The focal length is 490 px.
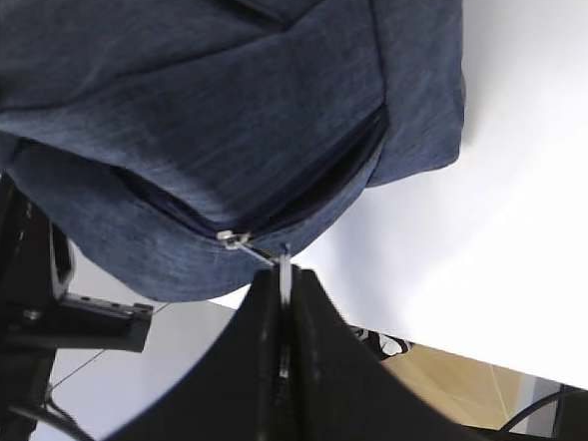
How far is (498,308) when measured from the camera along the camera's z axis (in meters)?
0.31

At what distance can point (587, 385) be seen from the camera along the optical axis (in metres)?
0.30

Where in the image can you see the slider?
(231,237)

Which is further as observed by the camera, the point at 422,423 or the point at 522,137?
the point at 522,137

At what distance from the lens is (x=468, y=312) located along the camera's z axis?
33.2 centimetres

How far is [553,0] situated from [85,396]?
128.8cm

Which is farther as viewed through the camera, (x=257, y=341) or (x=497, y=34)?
(x=497, y=34)

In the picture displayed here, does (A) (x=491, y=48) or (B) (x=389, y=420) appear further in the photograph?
(A) (x=491, y=48)

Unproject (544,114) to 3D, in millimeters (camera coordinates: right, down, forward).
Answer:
(118, -50, 232)

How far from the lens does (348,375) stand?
75 millimetres

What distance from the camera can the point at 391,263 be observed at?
0.36m

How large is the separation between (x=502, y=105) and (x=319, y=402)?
8.53 inches

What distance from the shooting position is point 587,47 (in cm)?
20.5

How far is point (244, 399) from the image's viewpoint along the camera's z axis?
0.07 meters

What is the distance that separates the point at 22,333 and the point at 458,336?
274 mm

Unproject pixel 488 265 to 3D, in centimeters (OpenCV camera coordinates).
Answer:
(11.8, 2.7, 30.1)

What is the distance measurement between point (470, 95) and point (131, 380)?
1.26 meters

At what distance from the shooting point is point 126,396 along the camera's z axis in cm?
128.7
